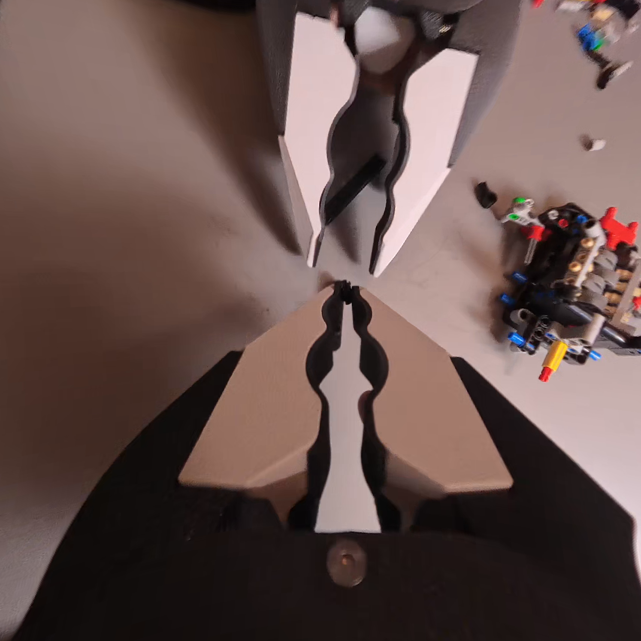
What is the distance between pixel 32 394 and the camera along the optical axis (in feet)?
0.59

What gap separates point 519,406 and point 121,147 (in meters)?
0.27

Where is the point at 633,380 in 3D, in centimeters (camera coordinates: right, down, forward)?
(20.1, 3.8, 20.3)

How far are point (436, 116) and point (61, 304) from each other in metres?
0.20

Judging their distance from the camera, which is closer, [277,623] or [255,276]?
[277,623]

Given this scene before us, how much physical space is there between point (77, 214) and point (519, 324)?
0.815 ft

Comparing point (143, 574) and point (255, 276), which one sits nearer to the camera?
point (143, 574)

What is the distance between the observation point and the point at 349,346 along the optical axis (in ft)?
0.64

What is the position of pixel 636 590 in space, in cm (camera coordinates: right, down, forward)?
(4.6, 3.9, 4.6)

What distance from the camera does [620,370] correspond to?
0.20 meters

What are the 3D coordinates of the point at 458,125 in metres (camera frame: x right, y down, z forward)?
(0.059, -0.082, 0.140)

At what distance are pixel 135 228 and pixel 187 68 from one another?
101 millimetres

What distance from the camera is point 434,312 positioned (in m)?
0.20

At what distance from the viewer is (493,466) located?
6.4cm

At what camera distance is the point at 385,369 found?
9.0 centimetres

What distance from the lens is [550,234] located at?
19.6 cm

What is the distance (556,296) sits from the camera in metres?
0.16

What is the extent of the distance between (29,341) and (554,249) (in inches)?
11.29

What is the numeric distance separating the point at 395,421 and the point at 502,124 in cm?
23.6

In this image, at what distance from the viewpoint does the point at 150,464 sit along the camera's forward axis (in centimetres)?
7.0
